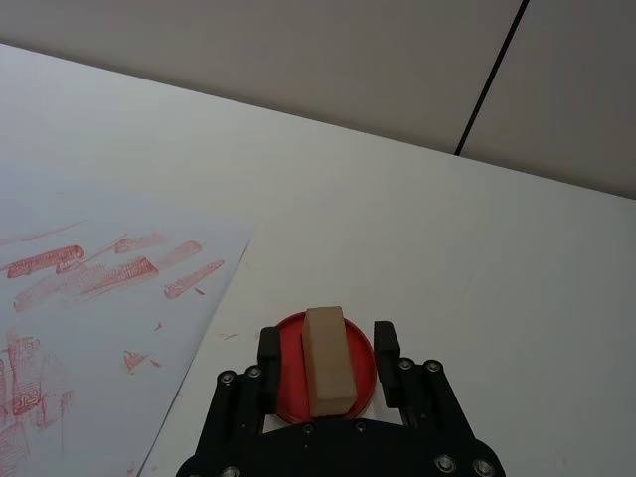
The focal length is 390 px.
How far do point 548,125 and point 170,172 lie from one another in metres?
0.35

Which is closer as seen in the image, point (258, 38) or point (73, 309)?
point (73, 309)

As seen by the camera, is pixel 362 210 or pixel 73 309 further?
pixel 362 210

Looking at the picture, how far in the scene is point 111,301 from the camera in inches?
9.67

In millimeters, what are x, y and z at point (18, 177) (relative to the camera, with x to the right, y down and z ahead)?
(-242, -49, 309)

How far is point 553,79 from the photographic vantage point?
33.8cm

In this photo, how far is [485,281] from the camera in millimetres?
291

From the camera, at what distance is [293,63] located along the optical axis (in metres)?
0.39

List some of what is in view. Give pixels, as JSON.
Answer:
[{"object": "tan wooden stamp", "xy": [327, 362]}]

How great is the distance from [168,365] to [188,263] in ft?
0.24

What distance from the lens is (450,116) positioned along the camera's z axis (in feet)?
1.25

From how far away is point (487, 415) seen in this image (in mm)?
228

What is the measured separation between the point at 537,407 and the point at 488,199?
0.18m

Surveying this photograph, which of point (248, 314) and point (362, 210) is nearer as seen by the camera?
point (248, 314)

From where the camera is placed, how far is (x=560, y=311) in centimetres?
28.0

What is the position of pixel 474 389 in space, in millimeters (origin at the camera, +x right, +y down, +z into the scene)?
(95, 92, 238)

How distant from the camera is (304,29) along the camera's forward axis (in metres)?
0.36

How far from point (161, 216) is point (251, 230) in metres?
0.07
